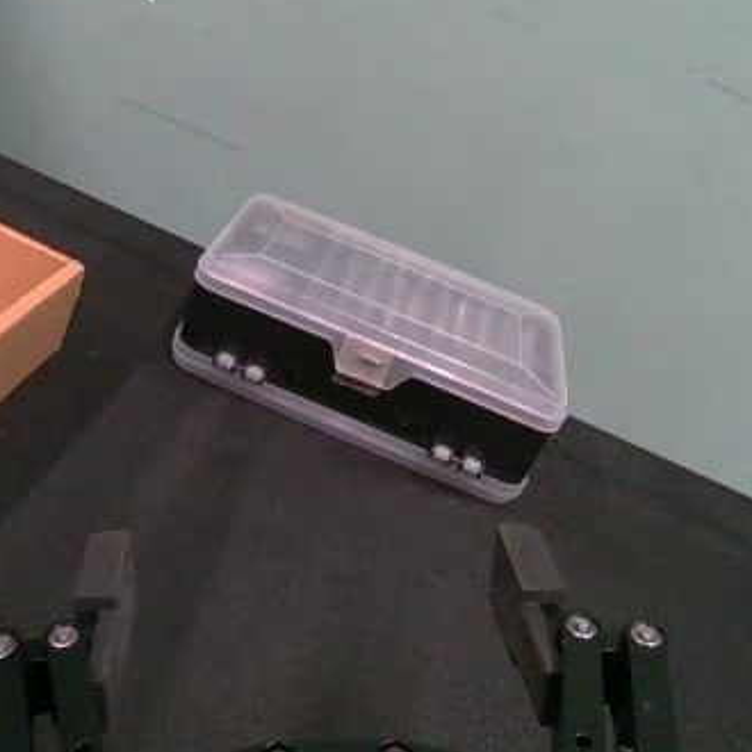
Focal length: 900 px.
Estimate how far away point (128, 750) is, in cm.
22.4
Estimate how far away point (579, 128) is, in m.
0.632
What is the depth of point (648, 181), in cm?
62.8
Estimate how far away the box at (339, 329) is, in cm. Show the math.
Real size ≈ 15.3 cm
Edges: (196, 270), (562, 422)
Size in pixels = sqrt((562 - 196)^2 + (422 - 270)^2) = 396 px
Depth = focal length * real size / size in pixels = 900 * 15.3 / 396 = 34.8 cm
